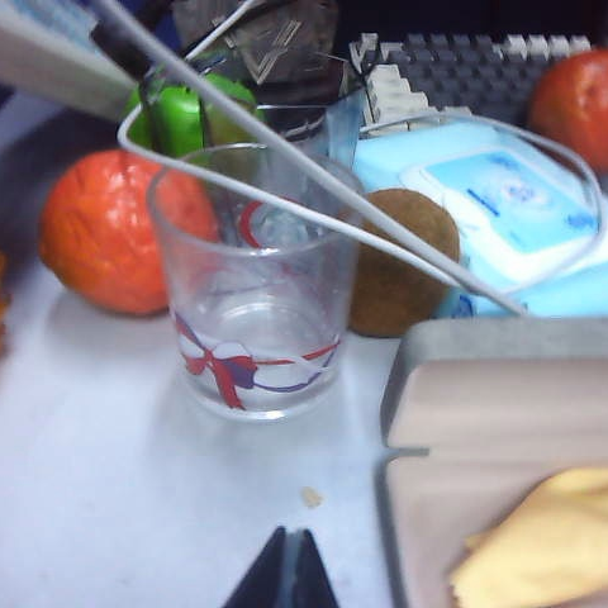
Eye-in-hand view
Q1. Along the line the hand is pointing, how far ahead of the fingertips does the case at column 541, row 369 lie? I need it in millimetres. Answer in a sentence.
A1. Ignoring sideways offset, the case at column 541, row 369 is ahead of the fingertips along the gripper's pointing direction by 83 millimetres.

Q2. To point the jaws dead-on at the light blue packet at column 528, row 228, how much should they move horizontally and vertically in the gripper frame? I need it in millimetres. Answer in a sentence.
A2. Aligning the claw with the light blue packet at column 528, row 228 in gripper coordinates takes 99 millimetres right and 29 millimetres down.

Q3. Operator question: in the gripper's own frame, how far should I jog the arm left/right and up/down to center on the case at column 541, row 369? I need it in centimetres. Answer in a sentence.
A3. The sideways and vertical offset from the gripper's axis to the case at column 541, row 369 is 6.8 centimetres right and 2.5 centimetres down.

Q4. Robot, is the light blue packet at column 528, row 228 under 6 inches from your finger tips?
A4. no

